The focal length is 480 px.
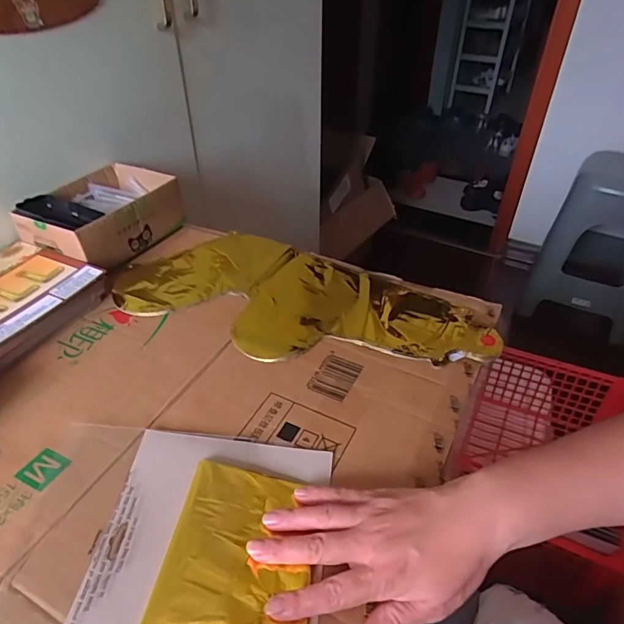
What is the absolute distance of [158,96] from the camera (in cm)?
81.7

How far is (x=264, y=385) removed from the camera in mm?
464

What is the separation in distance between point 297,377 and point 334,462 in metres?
0.10

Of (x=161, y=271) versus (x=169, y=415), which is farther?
(x=161, y=271)

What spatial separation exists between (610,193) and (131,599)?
6.385 ft

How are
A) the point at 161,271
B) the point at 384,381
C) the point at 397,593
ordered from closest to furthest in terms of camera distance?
1. the point at 397,593
2. the point at 384,381
3. the point at 161,271

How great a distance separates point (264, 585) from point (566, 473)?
22.3cm

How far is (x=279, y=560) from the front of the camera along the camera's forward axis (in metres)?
0.32

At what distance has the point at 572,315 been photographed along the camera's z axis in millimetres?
1882

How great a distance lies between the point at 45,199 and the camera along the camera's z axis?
25.17 inches

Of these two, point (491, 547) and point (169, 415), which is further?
point (169, 415)

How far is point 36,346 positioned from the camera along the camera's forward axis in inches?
20.02

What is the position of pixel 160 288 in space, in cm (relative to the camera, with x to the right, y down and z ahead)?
(-18.8, -2.7, 59.1)

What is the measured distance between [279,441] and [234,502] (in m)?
0.07

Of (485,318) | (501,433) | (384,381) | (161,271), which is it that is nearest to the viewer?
(384,381)

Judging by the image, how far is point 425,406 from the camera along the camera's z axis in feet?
1.49

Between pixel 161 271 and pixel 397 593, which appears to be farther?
pixel 161 271

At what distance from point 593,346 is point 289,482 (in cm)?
190.1

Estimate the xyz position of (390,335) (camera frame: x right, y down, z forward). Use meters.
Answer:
(0.085, 0.027, 0.520)

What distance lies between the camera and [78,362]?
491 millimetres

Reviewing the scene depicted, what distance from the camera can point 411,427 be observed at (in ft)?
1.41

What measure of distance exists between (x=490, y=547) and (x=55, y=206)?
2.116 ft

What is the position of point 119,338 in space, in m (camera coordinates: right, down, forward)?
(-0.213, 0.031, 0.521)
